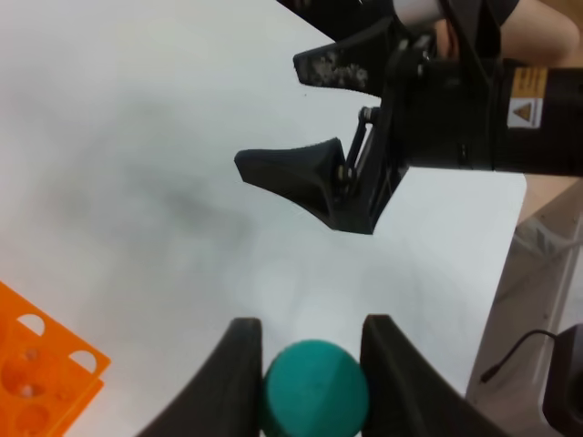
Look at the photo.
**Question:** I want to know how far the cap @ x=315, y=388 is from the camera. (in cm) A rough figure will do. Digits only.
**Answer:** 10

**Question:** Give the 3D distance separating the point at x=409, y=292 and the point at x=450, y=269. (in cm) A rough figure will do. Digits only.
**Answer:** 5

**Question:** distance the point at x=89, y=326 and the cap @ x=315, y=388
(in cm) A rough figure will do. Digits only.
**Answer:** 29

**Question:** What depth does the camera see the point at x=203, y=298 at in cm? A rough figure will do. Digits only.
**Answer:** 39

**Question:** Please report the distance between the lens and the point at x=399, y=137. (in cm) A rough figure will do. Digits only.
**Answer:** 28

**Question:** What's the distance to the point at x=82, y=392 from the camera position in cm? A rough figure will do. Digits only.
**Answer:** 27

